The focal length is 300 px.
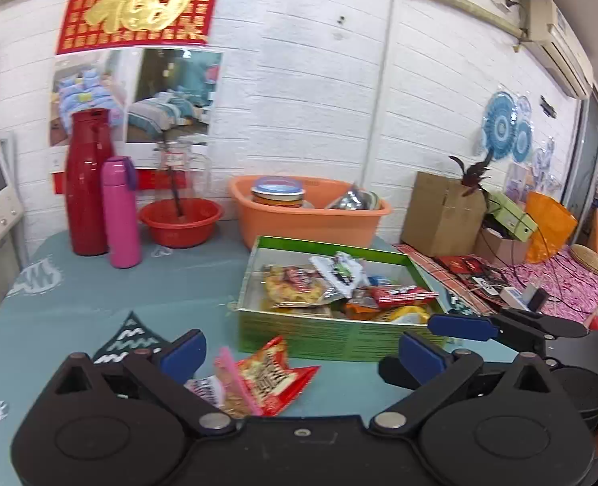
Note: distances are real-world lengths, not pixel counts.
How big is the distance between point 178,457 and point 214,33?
0.72 metres

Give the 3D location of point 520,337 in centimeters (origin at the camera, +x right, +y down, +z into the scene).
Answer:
(15.5, 6.3, 15.7)

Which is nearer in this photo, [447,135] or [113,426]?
[113,426]

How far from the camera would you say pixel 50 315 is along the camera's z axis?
12.71 inches

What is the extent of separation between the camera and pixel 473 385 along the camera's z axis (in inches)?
2.79

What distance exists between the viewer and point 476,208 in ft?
2.82

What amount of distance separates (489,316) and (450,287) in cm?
60.1

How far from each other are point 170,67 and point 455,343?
2.450ft

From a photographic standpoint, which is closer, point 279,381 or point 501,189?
point 279,381

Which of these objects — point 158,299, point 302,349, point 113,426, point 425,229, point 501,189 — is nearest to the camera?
point 113,426

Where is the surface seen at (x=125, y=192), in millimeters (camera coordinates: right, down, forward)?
(-283, -87, 425)

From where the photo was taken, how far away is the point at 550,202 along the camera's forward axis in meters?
0.98

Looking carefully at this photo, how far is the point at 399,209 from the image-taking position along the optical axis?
0.94 metres

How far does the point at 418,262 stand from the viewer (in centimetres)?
83.4

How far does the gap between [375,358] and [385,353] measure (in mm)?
14

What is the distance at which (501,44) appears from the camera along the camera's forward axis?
31.05 inches

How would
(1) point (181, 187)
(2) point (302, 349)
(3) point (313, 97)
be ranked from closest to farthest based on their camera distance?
1. (2) point (302, 349)
2. (1) point (181, 187)
3. (3) point (313, 97)

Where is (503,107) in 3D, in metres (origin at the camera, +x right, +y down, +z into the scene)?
(0.838, -0.579, 0.927)

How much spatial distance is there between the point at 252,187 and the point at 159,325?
13.58 inches

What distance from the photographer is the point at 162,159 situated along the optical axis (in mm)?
527

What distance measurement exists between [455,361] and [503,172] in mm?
1383

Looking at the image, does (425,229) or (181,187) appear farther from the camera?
(425,229)

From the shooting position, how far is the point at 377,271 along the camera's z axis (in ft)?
1.73
